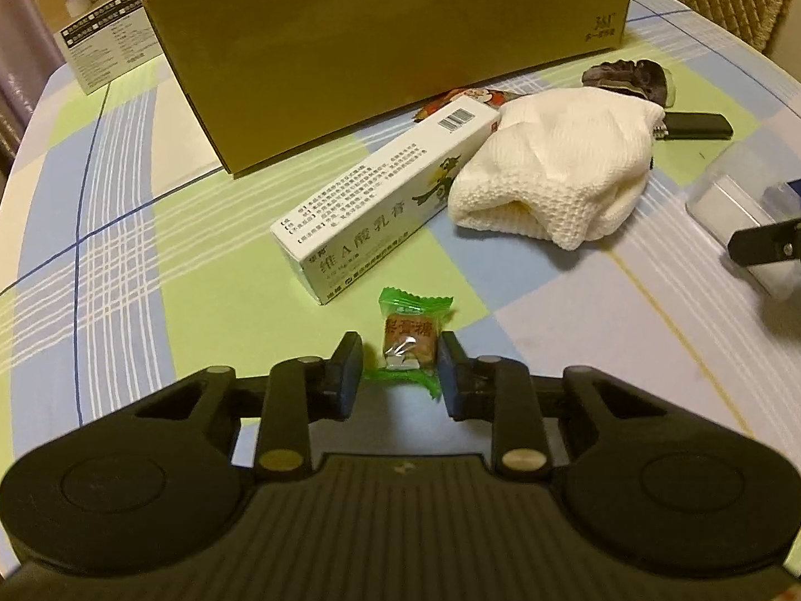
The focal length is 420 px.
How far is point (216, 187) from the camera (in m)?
0.249
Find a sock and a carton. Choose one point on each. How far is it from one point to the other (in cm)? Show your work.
Sock: at (554, 166), depth ≈ 16.6 cm
Carton: at (370, 205), depth ≈ 17.6 cm
Difference across the image ≈ 7.9 cm
Depth difference = 17.6 - 16.6 = 1.0 cm
Straight-line distance = √(difference across the image² + depth difference²) = √(7.9² + 1.0²) = 8.0 cm
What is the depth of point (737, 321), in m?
0.158
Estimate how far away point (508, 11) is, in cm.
23.7
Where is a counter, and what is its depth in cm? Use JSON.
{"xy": [109, 250], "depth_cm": 22.9}
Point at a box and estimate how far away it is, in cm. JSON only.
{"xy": [392, 21], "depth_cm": 21.4}
